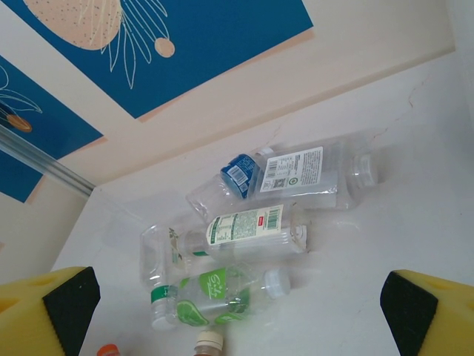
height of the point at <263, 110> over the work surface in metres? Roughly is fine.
Approximately 0.02m.
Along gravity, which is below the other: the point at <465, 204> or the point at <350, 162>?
The point at <465, 204>.
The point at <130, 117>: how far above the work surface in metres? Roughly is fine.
Approximately 0.13m.
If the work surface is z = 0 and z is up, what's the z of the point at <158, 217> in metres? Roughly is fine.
Approximately 0.00m.
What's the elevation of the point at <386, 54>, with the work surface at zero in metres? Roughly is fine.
Approximately 0.03m.
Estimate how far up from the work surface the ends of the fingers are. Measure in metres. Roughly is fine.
Approximately 0.25m.
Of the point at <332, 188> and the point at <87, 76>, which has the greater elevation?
The point at <87, 76>.
